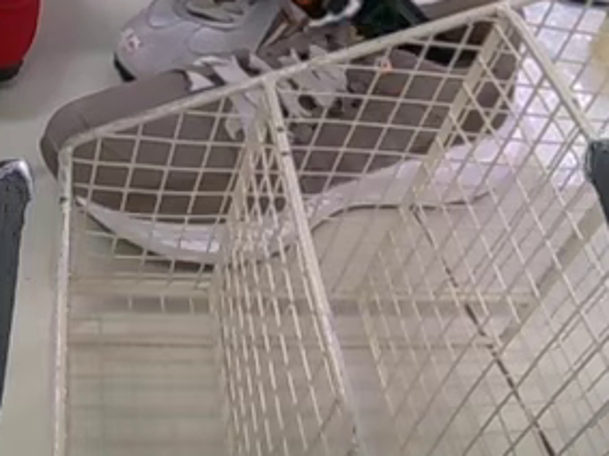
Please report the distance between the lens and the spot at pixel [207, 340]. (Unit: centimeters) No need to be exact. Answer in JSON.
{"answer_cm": 38}
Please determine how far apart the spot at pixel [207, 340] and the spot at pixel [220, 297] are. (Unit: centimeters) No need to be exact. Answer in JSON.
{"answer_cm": 2}
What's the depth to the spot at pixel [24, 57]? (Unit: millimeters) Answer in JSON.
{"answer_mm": 430}
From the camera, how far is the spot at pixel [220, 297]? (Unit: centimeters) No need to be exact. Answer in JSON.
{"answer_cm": 38}
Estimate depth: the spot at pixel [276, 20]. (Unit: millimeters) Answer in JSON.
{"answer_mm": 438}
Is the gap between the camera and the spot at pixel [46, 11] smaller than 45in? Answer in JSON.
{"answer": true}
